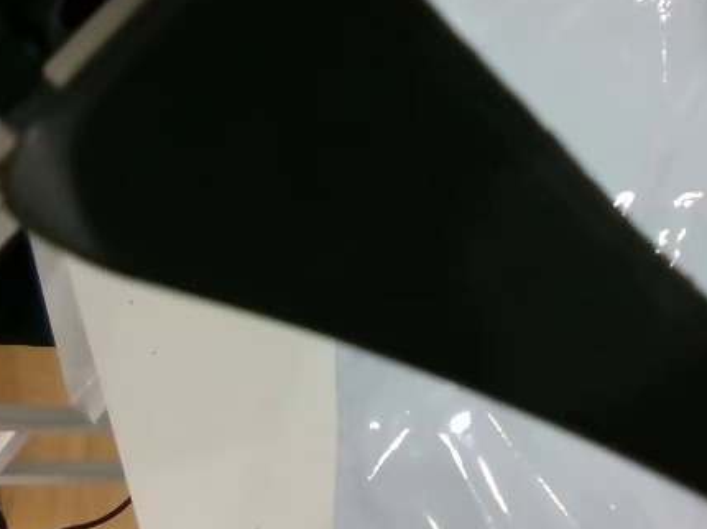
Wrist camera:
Which is farther out, the bag near 554,515 or the spot at 420,429?
The spot at 420,429.
Which is farther out, the spot at 255,350 or the spot at 625,470?
The spot at 255,350.
Which is farther out, the spot at 605,506 or the spot at 416,470?
The spot at 416,470.
